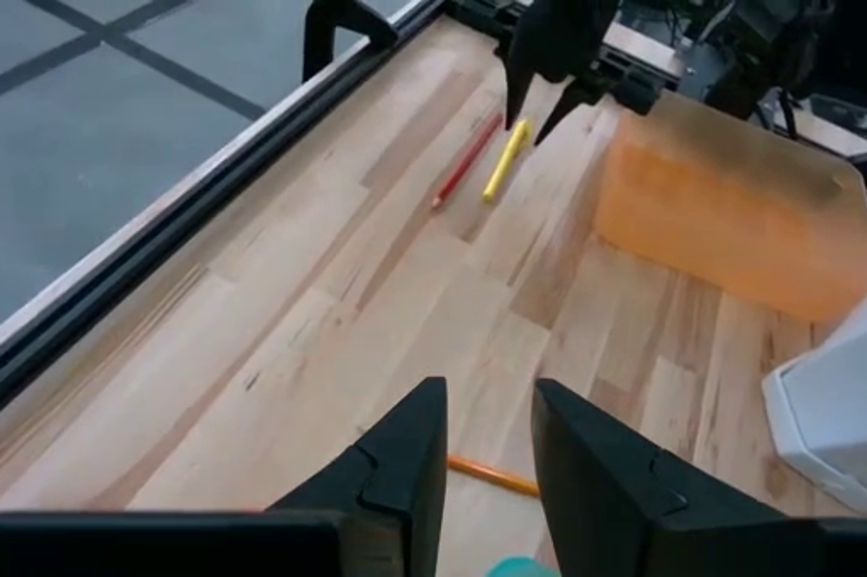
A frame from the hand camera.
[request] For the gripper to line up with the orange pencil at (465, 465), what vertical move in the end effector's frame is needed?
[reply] Down 16.3 cm.
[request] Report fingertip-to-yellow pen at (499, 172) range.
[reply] Approx. 44.6 cm.
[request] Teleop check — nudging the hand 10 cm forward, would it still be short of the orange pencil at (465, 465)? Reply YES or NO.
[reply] YES.
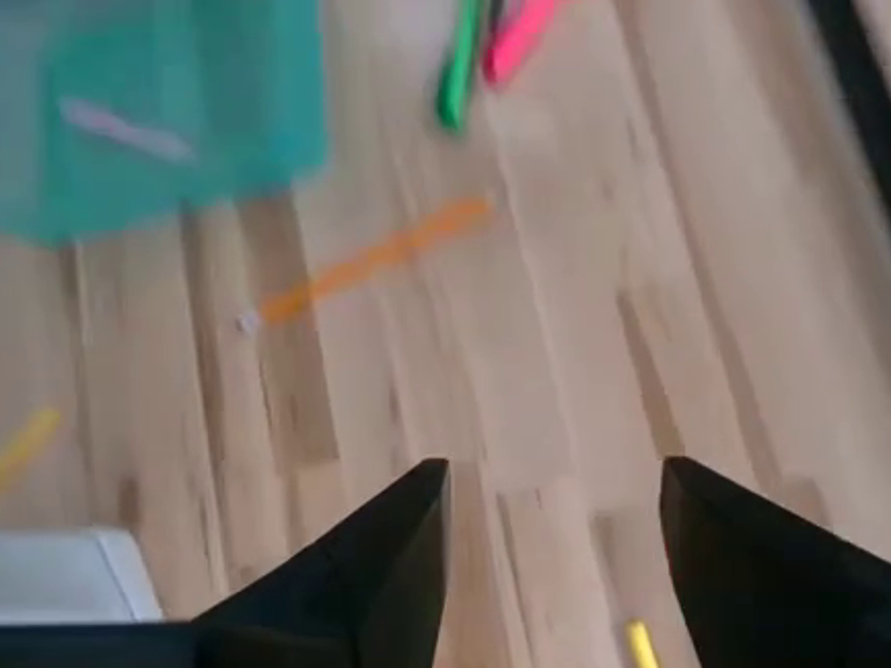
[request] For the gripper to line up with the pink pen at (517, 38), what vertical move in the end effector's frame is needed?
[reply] Up 10.3 cm.
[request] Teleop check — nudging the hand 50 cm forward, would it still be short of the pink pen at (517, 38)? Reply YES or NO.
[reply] NO.
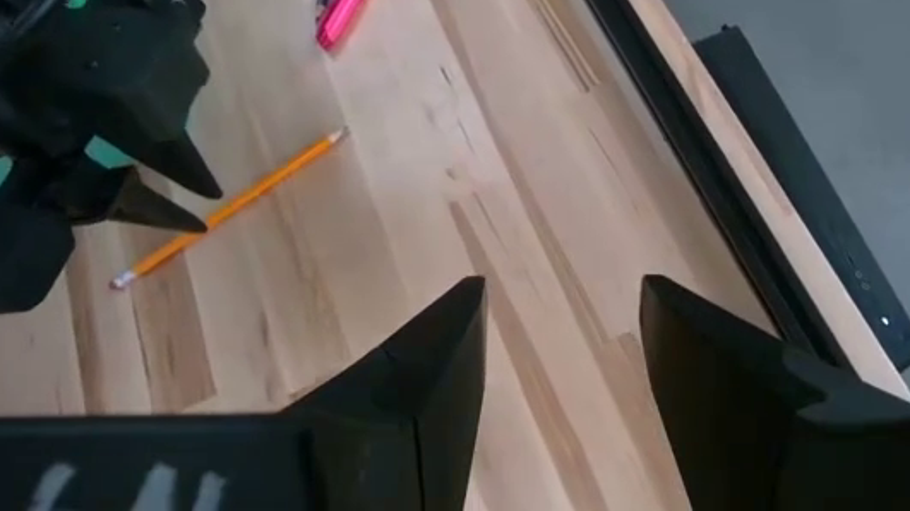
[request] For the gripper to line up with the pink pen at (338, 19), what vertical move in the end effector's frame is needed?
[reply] Up 3.8 cm.
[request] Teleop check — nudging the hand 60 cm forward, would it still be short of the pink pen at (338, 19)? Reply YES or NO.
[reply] NO.
